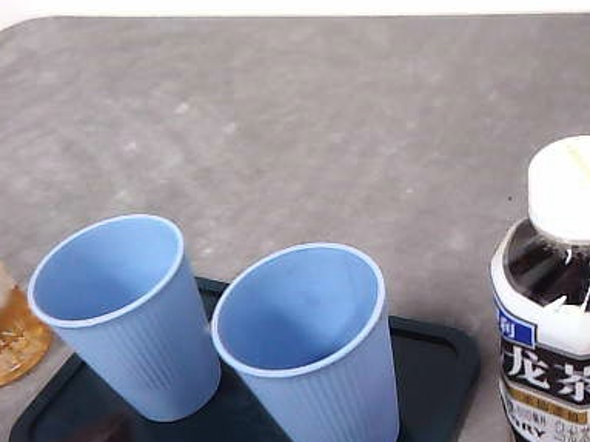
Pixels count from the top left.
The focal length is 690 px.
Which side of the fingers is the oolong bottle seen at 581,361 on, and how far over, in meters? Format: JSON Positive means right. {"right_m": 0.066}
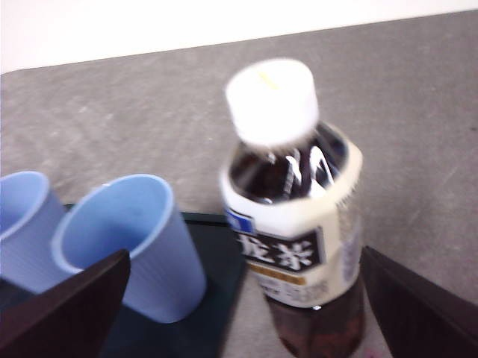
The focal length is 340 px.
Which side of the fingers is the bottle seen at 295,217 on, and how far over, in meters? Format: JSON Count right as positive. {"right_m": 0.018}
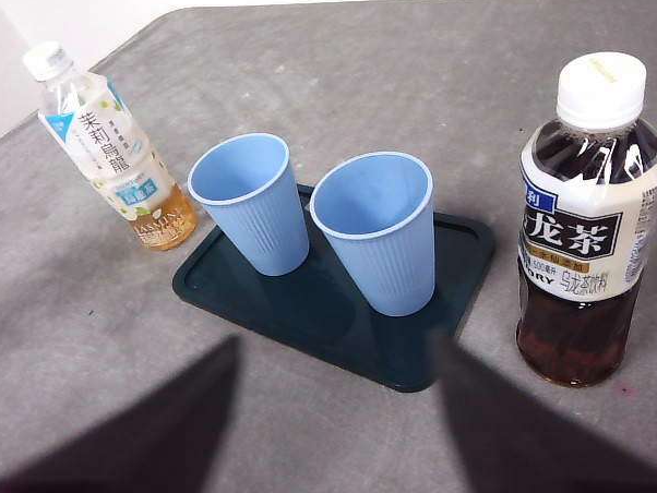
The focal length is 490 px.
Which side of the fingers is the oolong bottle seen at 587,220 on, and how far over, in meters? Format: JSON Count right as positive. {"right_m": 0.107}
